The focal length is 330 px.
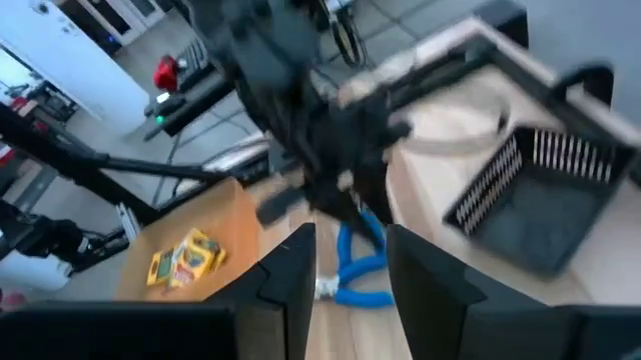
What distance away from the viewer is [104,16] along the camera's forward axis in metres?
4.33

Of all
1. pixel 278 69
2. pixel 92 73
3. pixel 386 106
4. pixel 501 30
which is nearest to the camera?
pixel 278 69

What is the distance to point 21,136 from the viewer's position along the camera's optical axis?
20.56 inches

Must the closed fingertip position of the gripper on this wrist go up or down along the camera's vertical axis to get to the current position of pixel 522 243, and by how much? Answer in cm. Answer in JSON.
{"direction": "down", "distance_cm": 4.8}

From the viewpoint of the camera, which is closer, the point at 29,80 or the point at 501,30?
the point at 501,30

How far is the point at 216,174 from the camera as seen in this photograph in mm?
630

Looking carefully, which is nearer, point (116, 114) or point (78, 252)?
point (78, 252)

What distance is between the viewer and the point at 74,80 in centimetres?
347.8

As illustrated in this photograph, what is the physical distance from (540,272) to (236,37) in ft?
1.15

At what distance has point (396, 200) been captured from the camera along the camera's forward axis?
18.11 inches

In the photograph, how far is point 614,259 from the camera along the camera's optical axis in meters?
0.29

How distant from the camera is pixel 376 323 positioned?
0.36 metres

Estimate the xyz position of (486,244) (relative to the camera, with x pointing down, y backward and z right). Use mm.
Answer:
(70, -349, 180)

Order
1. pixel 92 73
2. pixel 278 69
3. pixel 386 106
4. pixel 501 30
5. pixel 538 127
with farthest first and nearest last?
pixel 92 73 → pixel 501 30 → pixel 538 127 → pixel 386 106 → pixel 278 69

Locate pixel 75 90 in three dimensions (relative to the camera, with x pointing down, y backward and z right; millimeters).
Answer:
(-980, -3497, -2664)

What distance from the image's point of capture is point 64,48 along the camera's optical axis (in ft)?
10.97

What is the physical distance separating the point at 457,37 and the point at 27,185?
12.440 ft

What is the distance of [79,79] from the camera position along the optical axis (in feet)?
11.50

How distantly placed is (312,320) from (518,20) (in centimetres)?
185.0

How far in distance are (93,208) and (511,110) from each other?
129.35 inches

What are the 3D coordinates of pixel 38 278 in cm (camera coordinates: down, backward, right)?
(70.9, -231.4, -202.9)

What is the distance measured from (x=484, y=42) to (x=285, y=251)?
604 mm

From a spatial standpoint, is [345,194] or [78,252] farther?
[78,252]

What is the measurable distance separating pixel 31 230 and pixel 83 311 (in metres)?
0.86

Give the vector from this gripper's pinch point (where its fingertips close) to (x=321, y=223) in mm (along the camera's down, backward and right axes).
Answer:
(48, -393, -9)

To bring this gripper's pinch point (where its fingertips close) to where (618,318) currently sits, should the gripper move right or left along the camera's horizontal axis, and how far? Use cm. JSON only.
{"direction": "right", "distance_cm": 2.1}

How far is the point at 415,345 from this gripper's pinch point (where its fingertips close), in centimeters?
3.9
